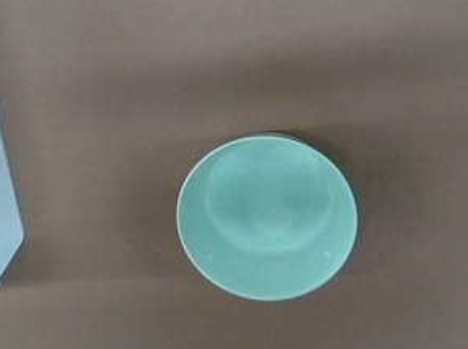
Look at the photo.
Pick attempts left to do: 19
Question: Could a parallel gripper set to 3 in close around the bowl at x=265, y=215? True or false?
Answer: false

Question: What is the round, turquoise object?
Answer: A bowl

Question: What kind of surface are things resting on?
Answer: They are resting on a plain, brownish-grey flat surface.

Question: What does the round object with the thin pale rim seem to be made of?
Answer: Plastic, by the look of it

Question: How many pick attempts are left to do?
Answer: There are 19 pick attempts left to do.

